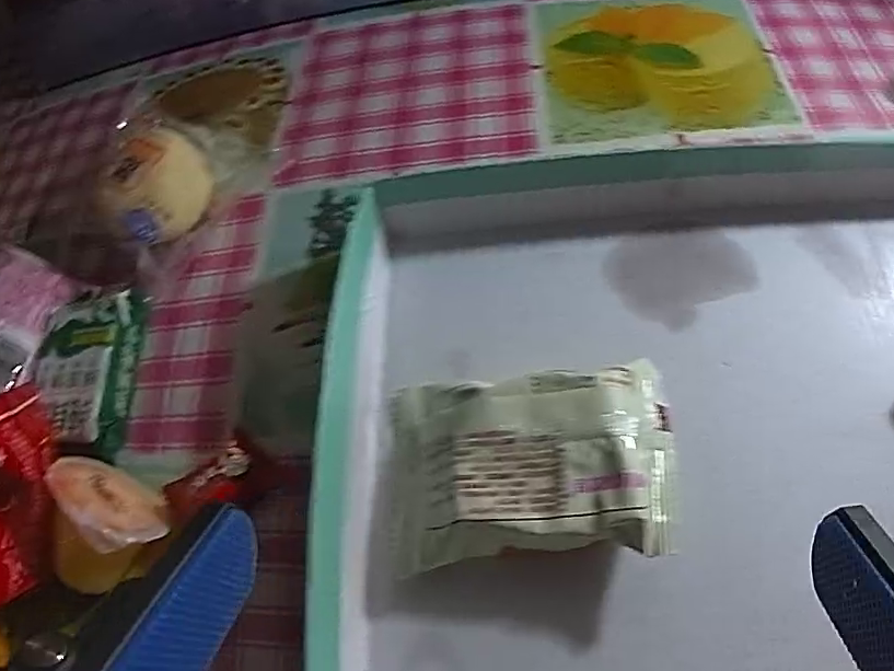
Query: The green-rimmed tray at x=339, y=372 stays put; if you carried the pale green packet at x=538, y=472 there, would you move it right or left across the image?
Result: left
Query: if the fingers only open to 5 inches, is the pale green packet at x=538, y=472 narrow enough for them? Write 1 for yes and 0 for no.
Result: 1
Query: For moving the pink packet at x=0, y=314 to the pale green packet at x=538, y=472, state the direction in the image: up or down.
Result: down
Query: In the photo, is the small red candy at x=222, y=478 right or left of the pink packet at x=0, y=314?
Result: right
Query: Using the small jelly cup at x=105, y=501 as the anchor, which vertical direction in the image is the green-and-white packet at x=88, y=360? Answer up or down.
Result: up
Query: quick one: does the pale green packet at x=538, y=472 move right or left to get to the green-and-white packet at x=88, y=360?
Result: left
Query: To get to the small jelly cup at x=105, y=501, must the green-rimmed tray at x=339, y=372 move right or left in the picture?
Result: left
